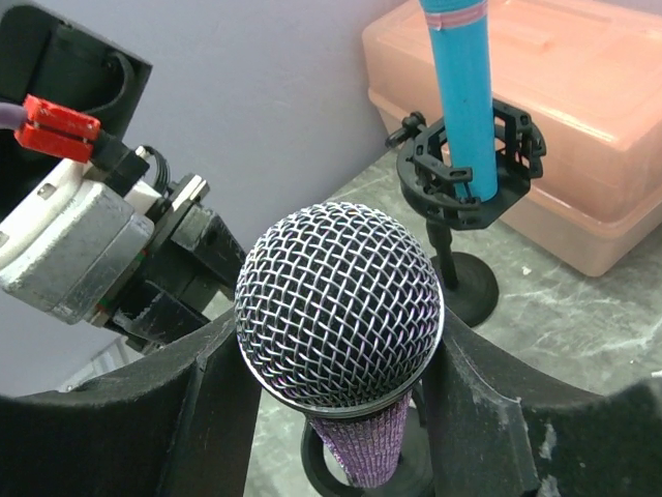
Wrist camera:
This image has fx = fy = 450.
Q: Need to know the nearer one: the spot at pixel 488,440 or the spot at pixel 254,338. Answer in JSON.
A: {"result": "spot at pixel 488,440"}
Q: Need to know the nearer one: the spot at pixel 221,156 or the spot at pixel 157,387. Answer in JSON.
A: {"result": "spot at pixel 157,387"}
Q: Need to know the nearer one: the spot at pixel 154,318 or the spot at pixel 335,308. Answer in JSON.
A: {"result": "spot at pixel 335,308"}
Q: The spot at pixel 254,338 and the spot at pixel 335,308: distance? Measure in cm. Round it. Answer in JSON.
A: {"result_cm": 2}
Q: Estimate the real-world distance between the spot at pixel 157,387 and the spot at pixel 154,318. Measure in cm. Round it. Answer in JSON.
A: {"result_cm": 14}
